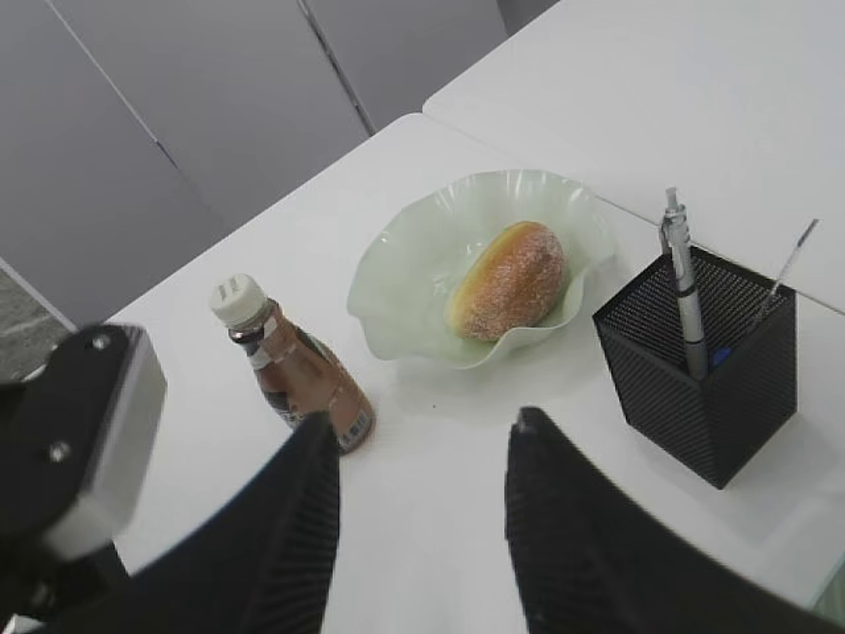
From the jaws, how far left or right is the silver pen seen at (683, 280)?
a) right by 15.3 centimeters
b) left by 15.3 centimeters
-> a
If the gripper moves 10 centimeters in the direction it points, is it still short of the silver pen seen at (683, 280), or not?
a) Yes
b) No
-> a
